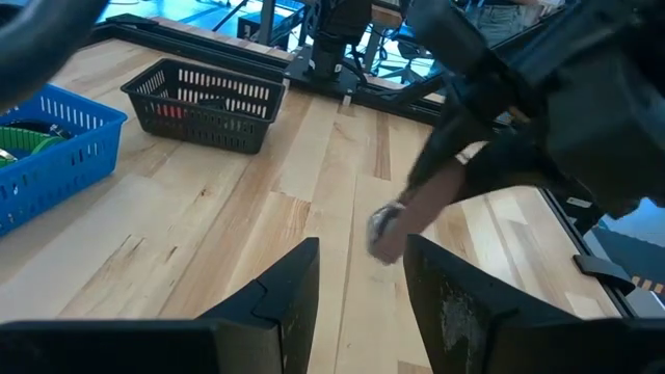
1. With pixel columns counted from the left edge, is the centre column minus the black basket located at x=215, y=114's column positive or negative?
positive
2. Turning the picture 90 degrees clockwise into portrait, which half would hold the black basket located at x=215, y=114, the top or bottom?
top
